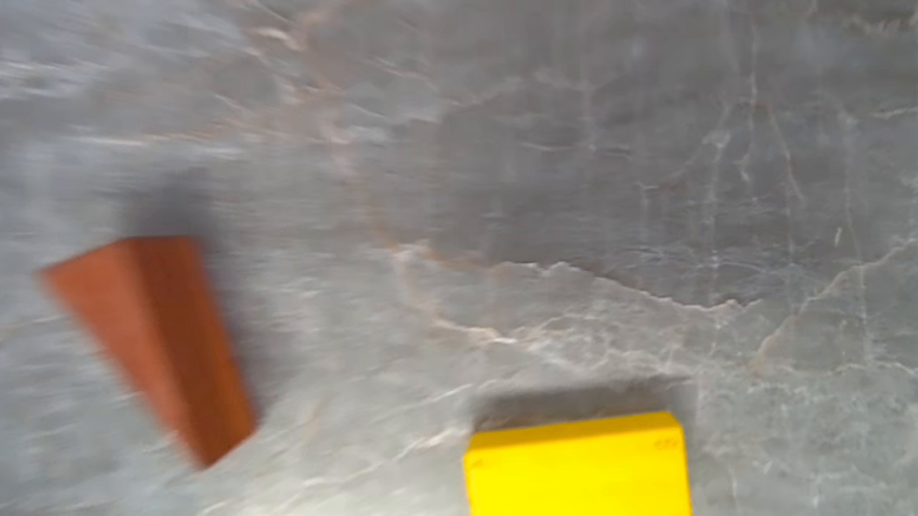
Input: How wide does the orange-brown wedge @ (158, 339) measure? [m] Reply in plain English.
Output: Something like 0.034 m.
Input: how long is the orange-brown wedge @ (158, 339)
[m] Reply in plain English.
Output: I'd put the orange-brown wedge @ (158, 339) at 0.062 m.
Input: The orange-brown wedge @ (158, 339) from the yellow brick @ (578, 480), distance? [m] Reply in plain English.
Output: About 0.115 m.
